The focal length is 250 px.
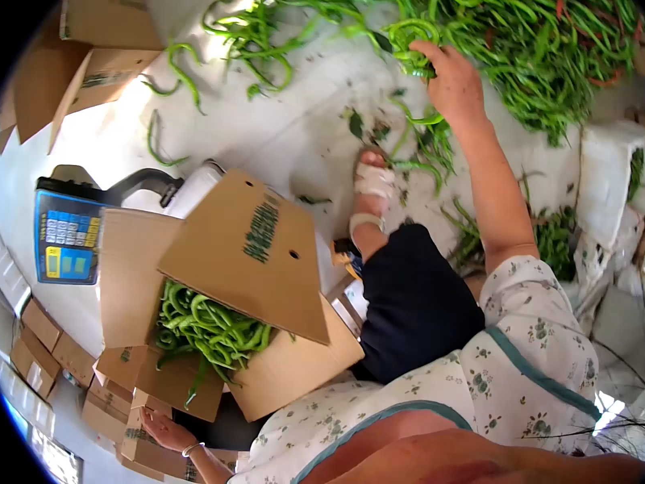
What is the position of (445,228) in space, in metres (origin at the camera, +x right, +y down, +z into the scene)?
(0.346, -0.039, 0.635)

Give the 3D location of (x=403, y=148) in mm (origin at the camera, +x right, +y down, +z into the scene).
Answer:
(181, -216, 517)

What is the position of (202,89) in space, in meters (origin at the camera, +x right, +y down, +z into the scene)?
(-0.269, -0.326, 0.415)

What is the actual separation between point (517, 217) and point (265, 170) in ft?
1.59

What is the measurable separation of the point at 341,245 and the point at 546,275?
1.607 feet

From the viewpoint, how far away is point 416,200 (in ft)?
1.95

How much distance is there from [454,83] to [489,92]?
40.1 centimetres

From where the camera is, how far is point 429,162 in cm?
53.3

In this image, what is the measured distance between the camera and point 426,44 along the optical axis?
0.21 m

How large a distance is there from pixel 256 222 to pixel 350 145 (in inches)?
11.65

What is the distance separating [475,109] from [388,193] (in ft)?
1.05

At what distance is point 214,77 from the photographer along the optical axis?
39.6cm

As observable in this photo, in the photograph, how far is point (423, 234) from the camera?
30.4 cm

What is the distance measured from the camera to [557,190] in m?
0.57

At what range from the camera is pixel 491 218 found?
265 millimetres

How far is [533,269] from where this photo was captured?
183 millimetres

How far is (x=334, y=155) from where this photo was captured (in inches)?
20.66

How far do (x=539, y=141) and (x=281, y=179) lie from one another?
0.77 meters
